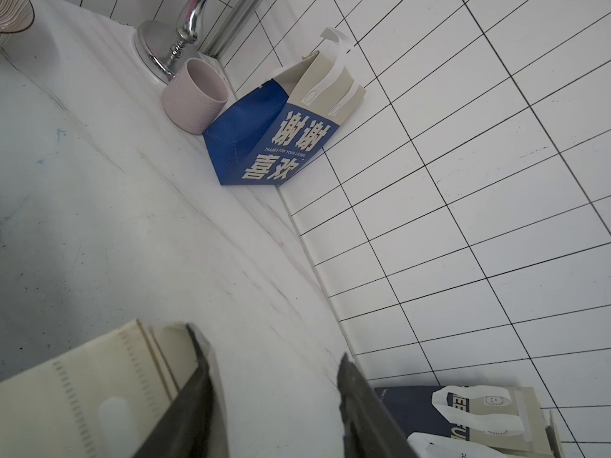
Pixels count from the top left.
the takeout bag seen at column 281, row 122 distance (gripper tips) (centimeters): 42.5
